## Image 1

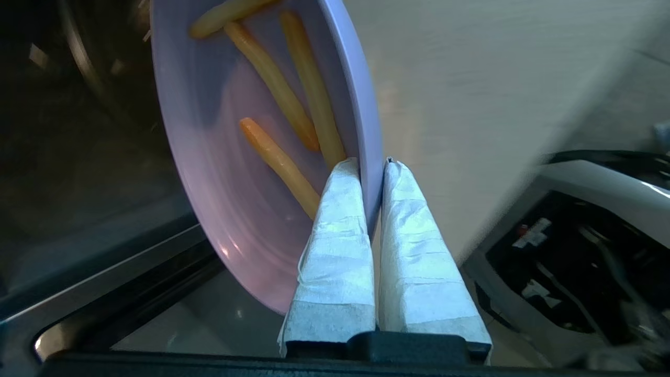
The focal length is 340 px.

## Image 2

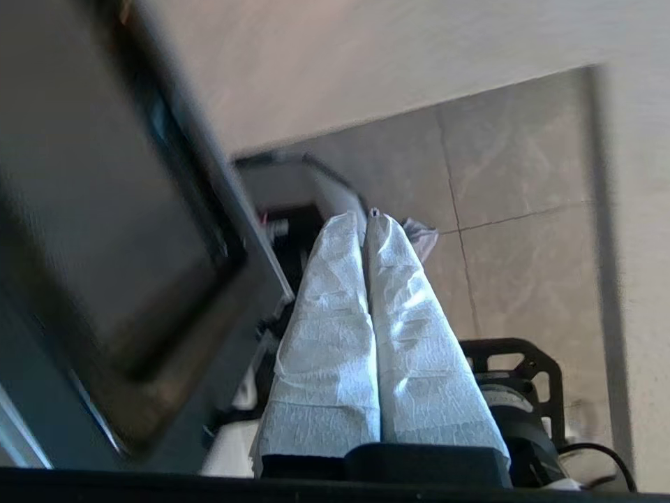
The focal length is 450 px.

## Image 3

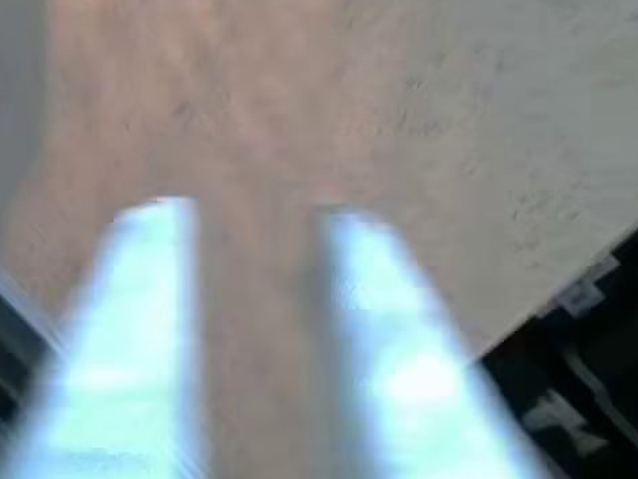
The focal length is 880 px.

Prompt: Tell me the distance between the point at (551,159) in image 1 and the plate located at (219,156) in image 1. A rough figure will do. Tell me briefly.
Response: About 244 mm apart.

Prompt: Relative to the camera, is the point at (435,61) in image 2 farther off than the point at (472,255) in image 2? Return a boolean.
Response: false

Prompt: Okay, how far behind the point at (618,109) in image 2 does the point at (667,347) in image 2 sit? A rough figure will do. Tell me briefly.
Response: 59 mm.

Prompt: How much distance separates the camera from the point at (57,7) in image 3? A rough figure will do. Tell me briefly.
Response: About 332 mm.

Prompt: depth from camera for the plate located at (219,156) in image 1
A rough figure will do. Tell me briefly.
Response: Close to 218 mm.

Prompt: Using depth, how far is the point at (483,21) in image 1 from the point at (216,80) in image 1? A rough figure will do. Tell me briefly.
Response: 192 mm or so.

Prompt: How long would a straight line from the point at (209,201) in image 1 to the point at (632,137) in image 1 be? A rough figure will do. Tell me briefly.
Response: They're about 292 mm apart.

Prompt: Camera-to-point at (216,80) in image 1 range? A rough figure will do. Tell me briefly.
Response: The depth is 204 mm.

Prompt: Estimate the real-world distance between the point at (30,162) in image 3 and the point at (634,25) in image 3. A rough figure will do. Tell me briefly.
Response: Approximately 235 mm.

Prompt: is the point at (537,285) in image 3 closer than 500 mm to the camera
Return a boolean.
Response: true

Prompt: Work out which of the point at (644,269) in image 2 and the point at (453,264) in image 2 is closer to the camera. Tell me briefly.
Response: the point at (644,269) in image 2

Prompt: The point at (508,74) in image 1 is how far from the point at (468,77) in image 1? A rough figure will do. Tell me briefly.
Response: My estimate is 28 mm.

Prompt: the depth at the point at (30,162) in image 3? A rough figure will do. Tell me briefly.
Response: The depth is 367 mm.

